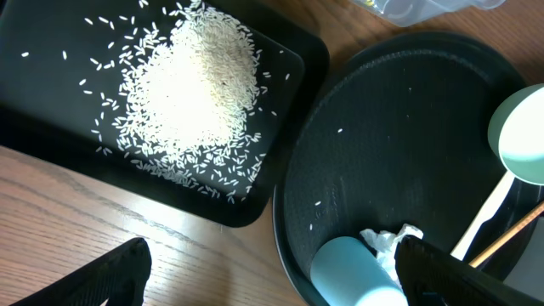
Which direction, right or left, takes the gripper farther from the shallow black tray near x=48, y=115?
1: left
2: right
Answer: 2
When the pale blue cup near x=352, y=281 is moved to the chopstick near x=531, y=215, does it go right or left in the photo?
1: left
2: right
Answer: 2
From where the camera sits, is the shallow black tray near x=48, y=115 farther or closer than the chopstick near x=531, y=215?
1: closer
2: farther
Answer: 1
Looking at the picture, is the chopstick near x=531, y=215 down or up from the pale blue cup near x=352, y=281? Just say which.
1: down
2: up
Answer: 2
